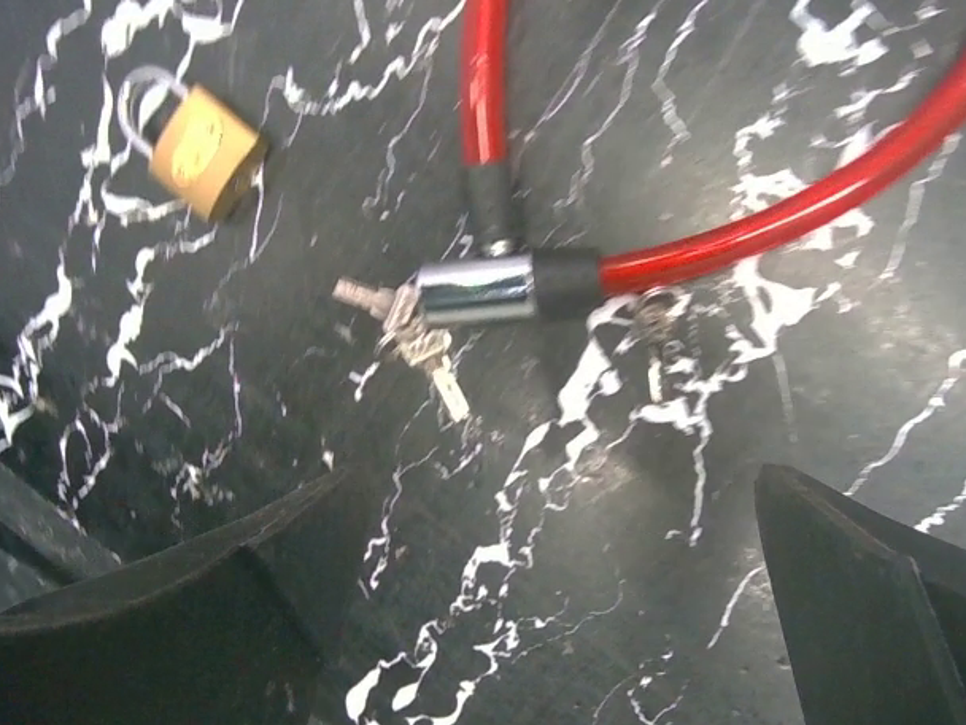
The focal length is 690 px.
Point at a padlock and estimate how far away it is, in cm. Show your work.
Pixel: (208, 150)
Edge pixels: (152, 174), (215, 100)
Apparent size = sqrt((215 - 152)^2 + (174 - 100)^2) = 97 px
True size ≈ 3.6 cm
Depth = focal length * true size / apparent size = 690 * 3.6 / 97 = 25.6 cm
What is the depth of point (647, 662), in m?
0.253
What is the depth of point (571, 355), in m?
0.243
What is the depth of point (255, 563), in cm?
9.4
